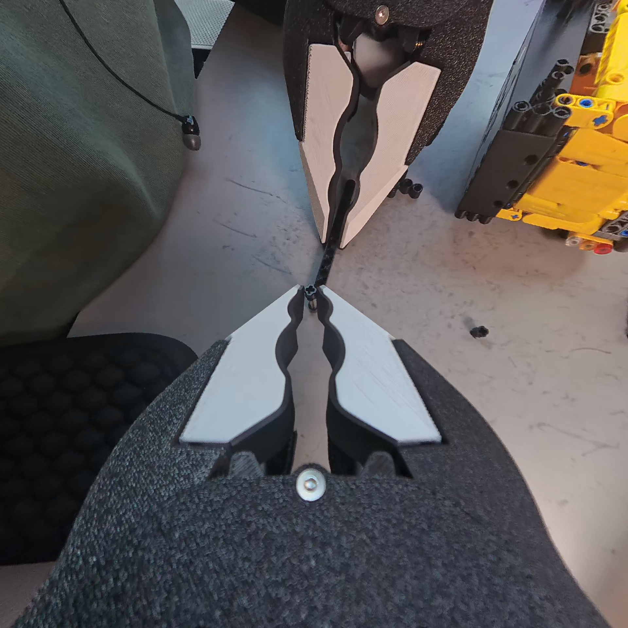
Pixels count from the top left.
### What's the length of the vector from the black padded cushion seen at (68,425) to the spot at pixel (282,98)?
28.6 cm.

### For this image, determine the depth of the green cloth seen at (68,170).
14.3 cm.

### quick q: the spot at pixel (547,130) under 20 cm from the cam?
Yes.

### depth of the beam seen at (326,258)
18.5 cm.

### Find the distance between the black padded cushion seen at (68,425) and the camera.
15.8 cm.

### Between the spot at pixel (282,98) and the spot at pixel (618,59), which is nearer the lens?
The spot at pixel (618,59).

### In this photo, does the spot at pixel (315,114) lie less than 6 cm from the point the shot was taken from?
No.

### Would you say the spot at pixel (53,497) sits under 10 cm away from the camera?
No.

